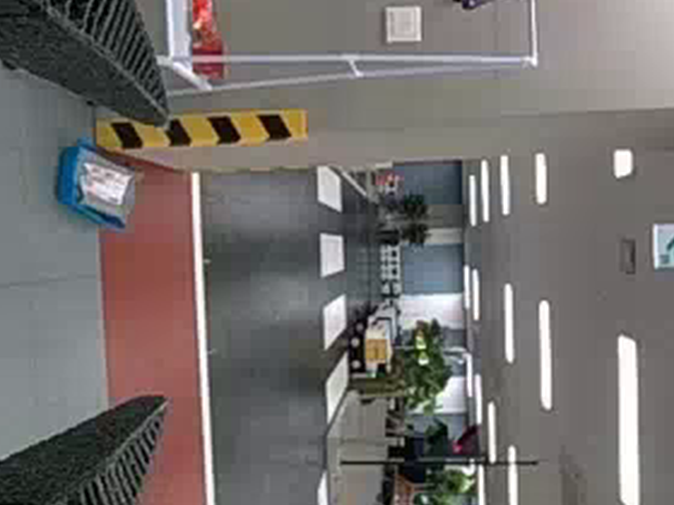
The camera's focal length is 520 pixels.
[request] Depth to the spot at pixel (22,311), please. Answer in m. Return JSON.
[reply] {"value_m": 1.630}
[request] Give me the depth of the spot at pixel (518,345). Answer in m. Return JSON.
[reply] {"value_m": 7.625}
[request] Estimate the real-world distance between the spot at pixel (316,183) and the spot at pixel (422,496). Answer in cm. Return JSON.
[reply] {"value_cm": 837.0}
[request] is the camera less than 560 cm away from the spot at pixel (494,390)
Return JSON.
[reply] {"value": false}
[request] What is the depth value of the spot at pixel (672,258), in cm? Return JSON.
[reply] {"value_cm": 256.7}
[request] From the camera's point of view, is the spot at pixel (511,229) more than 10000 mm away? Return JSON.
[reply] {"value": false}
